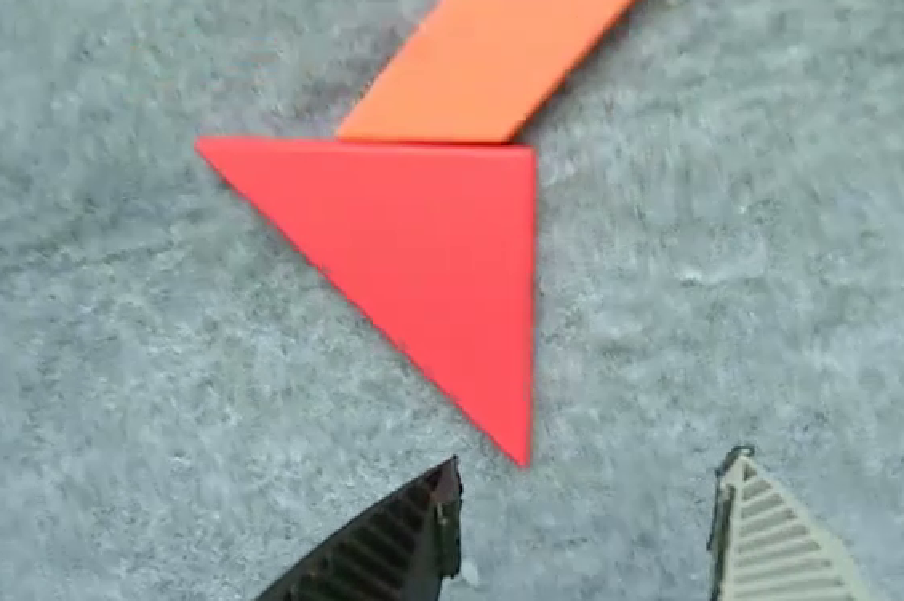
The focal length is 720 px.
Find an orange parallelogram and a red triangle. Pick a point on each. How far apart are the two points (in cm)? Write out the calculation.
Orange parallelogram: pixel (485, 59), depth ≈ 13.6 cm
Red triangle: pixel (421, 230), depth ≈ 14.6 cm
Gap in the image plane ≈ 3.3 cm
Depth gap = 14.6 − 13.6 = 1.0 cm
Total distance = √(gap in the image plane² + depth gap²) = √(3.3² + 1.0²) = 3.4 cm
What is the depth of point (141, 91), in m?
0.149
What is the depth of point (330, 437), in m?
0.173
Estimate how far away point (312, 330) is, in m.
0.165
